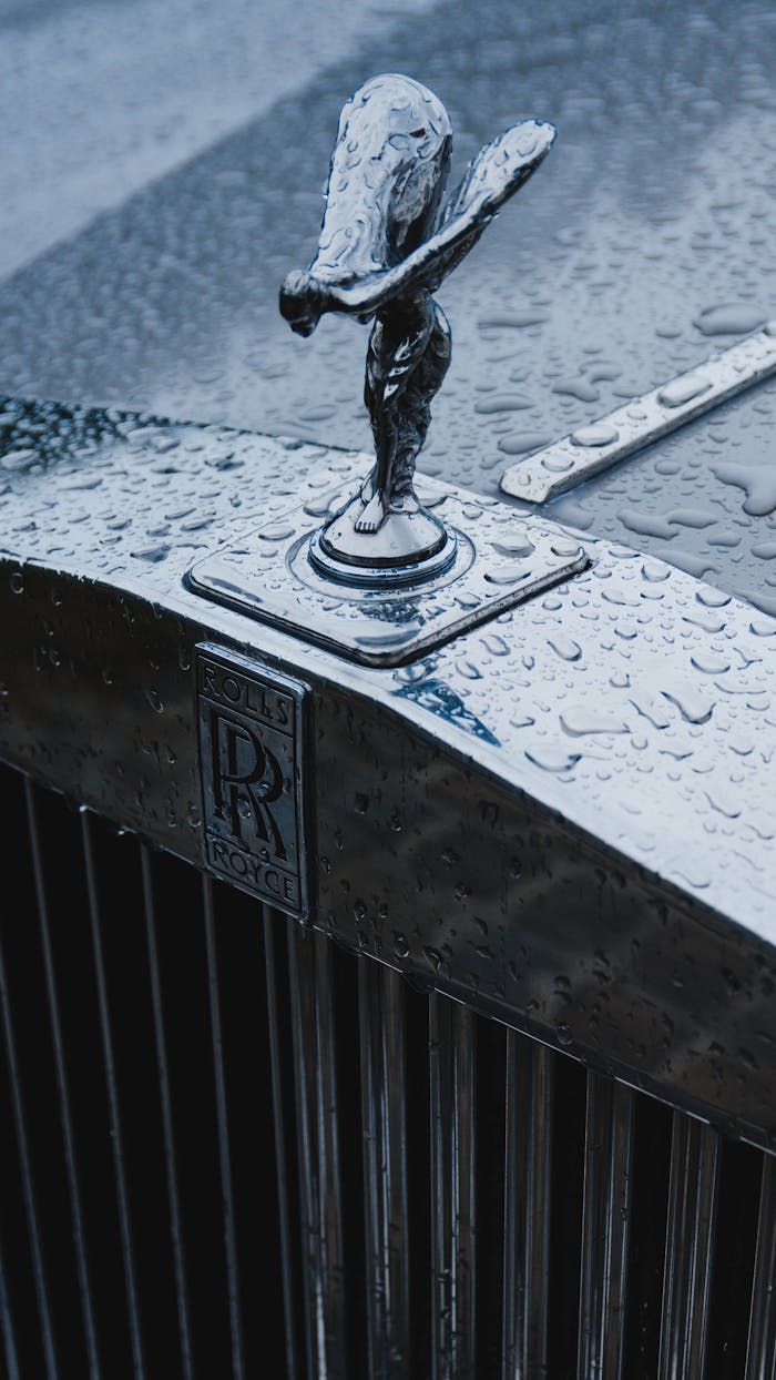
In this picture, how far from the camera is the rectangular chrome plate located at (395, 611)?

50.7 centimeters, roughly.

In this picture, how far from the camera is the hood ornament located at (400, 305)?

49.7 centimeters, roughly.

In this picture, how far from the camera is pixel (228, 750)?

51.5 centimeters, roughly.

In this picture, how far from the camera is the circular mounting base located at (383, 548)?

51.5 centimeters, roughly.

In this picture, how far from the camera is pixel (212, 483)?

57.9 centimeters, roughly.

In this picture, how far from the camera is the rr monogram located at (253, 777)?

51.3 centimeters, roughly.

